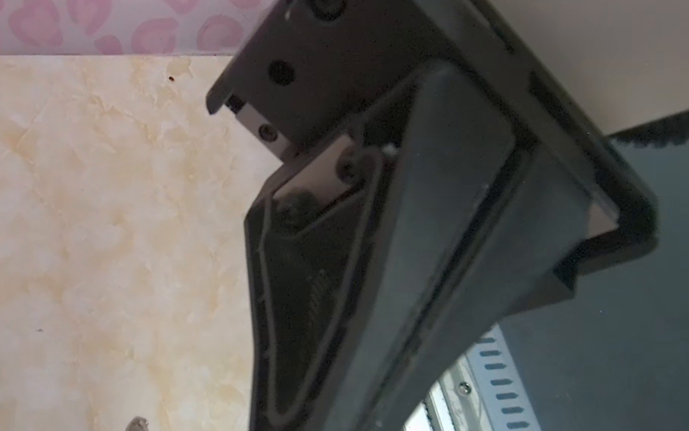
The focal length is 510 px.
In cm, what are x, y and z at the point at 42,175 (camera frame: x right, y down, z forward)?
(-28.2, -3.9, 43.3)

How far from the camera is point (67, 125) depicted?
1.554 ft

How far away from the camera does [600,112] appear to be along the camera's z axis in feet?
0.45

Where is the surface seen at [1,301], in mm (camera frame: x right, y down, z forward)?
(-275, 62, 352)

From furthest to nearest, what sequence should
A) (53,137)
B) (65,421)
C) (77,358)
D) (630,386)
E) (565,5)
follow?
1. (630,386)
2. (53,137)
3. (77,358)
4. (65,421)
5. (565,5)

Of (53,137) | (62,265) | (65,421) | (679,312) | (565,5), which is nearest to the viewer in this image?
(565,5)

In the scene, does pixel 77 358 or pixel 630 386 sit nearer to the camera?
pixel 77 358

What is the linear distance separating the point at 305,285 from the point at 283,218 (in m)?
0.02

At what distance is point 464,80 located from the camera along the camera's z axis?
109mm

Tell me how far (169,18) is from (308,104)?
1.867 ft

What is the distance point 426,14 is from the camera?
0.348 feet

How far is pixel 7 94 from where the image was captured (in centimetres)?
47.2

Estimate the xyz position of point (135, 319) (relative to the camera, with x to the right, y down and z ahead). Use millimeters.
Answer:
(-169, 78, 383)

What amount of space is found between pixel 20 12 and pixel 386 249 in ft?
2.06

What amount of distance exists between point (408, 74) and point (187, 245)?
36.1cm

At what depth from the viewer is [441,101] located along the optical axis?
105mm

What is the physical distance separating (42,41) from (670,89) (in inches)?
25.43

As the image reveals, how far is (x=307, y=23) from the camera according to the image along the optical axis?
114 millimetres

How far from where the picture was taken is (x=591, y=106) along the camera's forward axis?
0.14 meters

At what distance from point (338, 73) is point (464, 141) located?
3.2 centimetres

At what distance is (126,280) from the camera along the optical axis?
15.74 inches

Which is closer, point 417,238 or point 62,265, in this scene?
point 417,238
